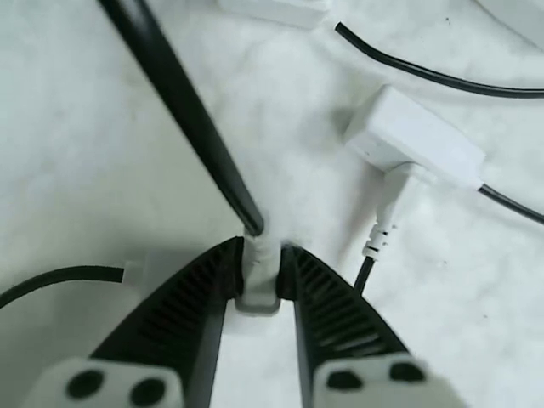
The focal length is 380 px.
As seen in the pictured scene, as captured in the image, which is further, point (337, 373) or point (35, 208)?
point (35, 208)

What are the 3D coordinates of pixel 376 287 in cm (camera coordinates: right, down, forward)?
(4.0, 3.5, 16.0)

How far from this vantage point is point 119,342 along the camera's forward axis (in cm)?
8.6

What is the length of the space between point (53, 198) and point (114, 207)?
0.89 inches

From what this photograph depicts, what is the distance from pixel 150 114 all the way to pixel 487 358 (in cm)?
17.4

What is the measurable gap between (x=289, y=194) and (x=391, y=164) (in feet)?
0.141

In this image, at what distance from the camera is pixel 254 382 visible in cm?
15.1

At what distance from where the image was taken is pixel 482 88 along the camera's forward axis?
0.172 m

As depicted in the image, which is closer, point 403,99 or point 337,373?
point 337,373

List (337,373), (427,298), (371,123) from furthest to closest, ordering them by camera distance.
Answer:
(427,298) > (371,123) > (337,373)

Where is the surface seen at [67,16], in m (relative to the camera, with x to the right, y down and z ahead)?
(-0.086, -0.076, 0.155)

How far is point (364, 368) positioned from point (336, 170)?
9.9cm

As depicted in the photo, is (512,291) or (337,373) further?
(512,291)

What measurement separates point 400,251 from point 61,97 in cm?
15.2

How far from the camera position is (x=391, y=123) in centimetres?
13.9

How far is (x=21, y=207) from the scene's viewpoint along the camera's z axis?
147 millimetres

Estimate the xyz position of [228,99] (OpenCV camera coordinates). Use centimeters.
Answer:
(-2.2, -4.4, 16.1)

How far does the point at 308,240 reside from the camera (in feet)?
0.522

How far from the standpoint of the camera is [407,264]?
163mm

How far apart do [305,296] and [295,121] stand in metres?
0.082

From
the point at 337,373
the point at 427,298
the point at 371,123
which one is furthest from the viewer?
the point at 427,298

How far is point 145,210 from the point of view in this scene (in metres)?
0.153

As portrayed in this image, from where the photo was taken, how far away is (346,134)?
160 millimetres
